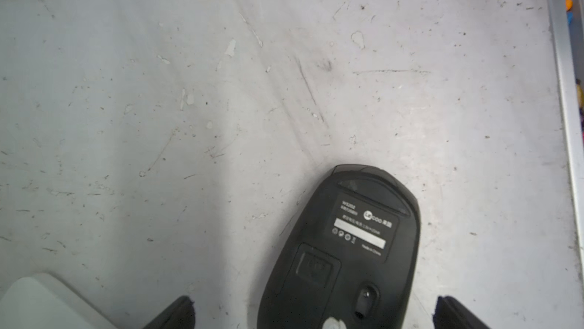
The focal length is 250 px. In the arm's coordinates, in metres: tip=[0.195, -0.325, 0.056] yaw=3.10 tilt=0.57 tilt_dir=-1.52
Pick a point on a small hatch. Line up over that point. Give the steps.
Small hatch: pixel (314, 268)
Where the gripper would land: (321, 297)
Gap right in the picture ≈ -0.003 m
Gap up in the picture ≈ 0.012 m
Picture right, in the arm's axes = (cos(yaw), sin(yaw)) = (cos(3.10), sin(3.10)) = (-0.999, 0.042)
Picture up, in the arm's axes = (-sin(yaw), cos(yaw)) = (-0.042, -0.999)
Move = gap right × picture right + gap up × picture up = -0.003 × (-0.999, 0.042) + 0.012 × (-0.042, -0.999) = (0.002, -0.012) m
Target = tip + move = (0.195, -0.325) + (0.002, -0.012) = (0.197, -0.337) m
Distance to move = √(0.002² + (-0.012)²) = 0.012 m
Lined up to begin with (within 0.02 m)? 0.012 < 0.02, so yes
